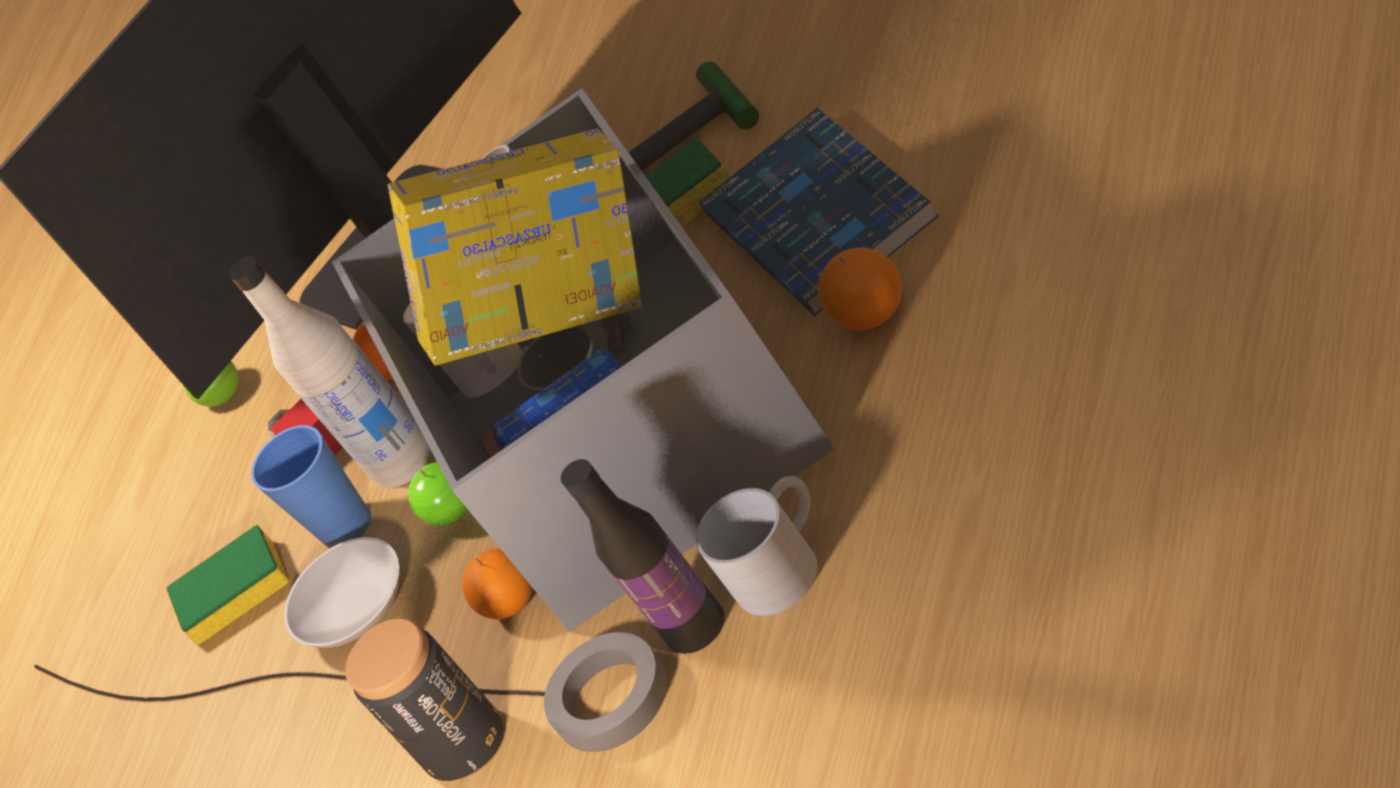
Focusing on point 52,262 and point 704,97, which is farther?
point 52,262

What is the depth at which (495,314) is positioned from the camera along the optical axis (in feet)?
9.05

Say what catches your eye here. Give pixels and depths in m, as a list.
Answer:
- cup (311, 485): 2.904 m
- sponge (227, 585): 2.976 m

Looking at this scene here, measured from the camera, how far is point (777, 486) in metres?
2.65

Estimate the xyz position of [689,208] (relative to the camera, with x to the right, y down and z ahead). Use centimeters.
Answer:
(-1.1, -19.1, 304.8)

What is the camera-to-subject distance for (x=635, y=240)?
9.931 ft

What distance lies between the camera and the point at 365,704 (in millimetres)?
2623

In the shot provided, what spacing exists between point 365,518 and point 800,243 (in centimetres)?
51.8

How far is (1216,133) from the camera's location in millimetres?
2786

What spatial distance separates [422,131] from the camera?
3.23 meters

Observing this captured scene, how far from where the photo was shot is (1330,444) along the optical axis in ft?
8.14

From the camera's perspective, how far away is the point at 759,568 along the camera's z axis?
2.60m

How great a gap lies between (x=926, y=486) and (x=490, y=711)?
0.45 metres

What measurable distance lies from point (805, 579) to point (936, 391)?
0.23 m

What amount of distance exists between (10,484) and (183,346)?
0.37 metres

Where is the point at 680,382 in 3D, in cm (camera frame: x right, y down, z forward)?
(-1.7, -1.0, 263.8)

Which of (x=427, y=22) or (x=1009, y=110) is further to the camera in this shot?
(x=427, y=22)

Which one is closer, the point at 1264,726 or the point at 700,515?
the point at 1264,726
